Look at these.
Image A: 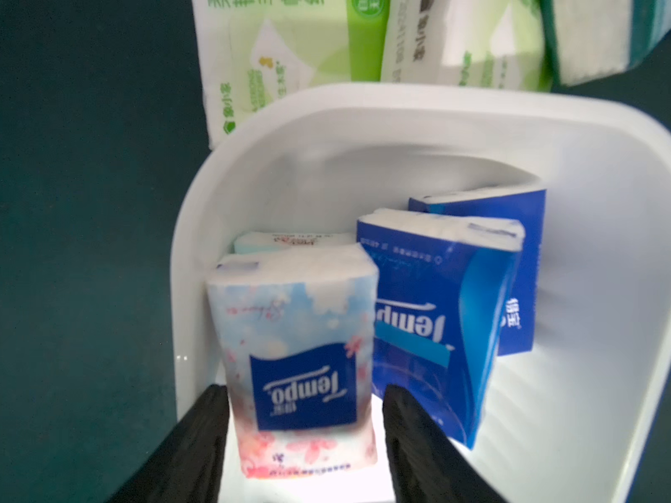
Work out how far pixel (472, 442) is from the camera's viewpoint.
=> 10.7 cm
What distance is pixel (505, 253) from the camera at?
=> 9.1 cm
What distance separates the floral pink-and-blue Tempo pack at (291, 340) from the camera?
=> 8.4 cm
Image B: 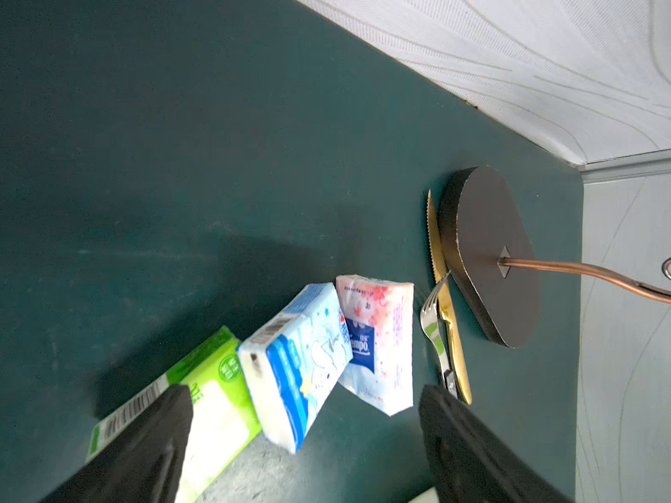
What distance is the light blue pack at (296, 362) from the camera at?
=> 13.8 cm
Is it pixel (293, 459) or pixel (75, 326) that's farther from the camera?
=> Pixel (293, 459)
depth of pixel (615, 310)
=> 51.9 cm
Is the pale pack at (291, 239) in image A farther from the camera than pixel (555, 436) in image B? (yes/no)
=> No
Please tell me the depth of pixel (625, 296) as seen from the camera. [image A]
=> 11.7 cm
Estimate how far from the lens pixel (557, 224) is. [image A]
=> 12.8 cm
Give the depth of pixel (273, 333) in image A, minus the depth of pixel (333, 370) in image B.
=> -8.0 cm
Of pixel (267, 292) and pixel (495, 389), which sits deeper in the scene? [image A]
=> Pixel (495, 389)
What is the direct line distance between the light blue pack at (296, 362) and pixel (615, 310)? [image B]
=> 61.4 cm
